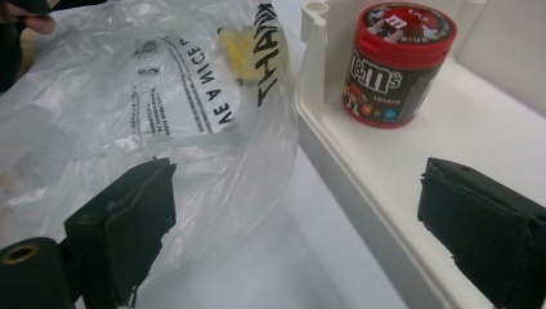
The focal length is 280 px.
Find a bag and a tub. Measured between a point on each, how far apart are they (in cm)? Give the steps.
Bag: at (160, 97), depth ≈ 25.6 cm
Tub: at (397, 61), depth ≈ 18.0 cm
Gap across the image ≈ 18.4 cm
Depth gap = 25.6 - 18.0 = 7.6 cm
Straight-line distance = √(gap across the image² + depth gap²) = √(18.4² + 7.6²) = 19.9 cm
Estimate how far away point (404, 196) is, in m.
0.192
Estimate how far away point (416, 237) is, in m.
0.174
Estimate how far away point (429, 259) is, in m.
0.137
